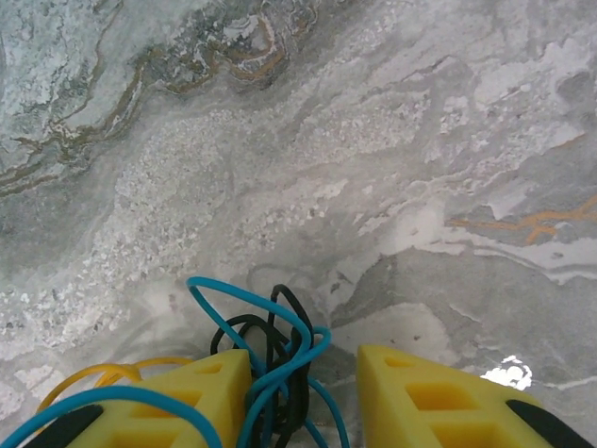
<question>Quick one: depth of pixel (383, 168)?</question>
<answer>about 10.7 centimeters</answer>
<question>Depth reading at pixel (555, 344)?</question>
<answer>about 9.9 centimeters</answer>
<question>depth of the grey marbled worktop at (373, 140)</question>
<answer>about 10.8 centimeters</answer>
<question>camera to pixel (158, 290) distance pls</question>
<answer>about 11.3 centimeters</answer>
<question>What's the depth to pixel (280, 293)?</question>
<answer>about 10.8 centimeters</answer>
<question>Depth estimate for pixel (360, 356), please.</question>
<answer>about 8.9 centimeters</answer>
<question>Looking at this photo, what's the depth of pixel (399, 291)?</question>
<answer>about 10.4 centimeters</answer>
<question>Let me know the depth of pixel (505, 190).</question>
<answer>about 10.3 centimeters</answer>
